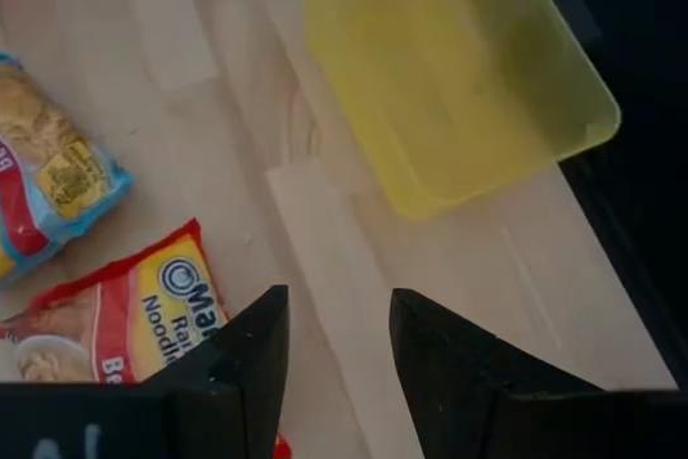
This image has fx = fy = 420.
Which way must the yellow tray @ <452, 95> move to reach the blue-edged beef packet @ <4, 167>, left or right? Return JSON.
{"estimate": "left"}

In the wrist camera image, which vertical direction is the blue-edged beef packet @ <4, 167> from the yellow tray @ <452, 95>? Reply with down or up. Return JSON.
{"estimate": "down"}

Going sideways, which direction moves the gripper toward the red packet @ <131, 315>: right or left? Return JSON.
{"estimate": "left"}

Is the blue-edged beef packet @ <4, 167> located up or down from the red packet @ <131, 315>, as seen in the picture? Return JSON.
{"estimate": "up"}

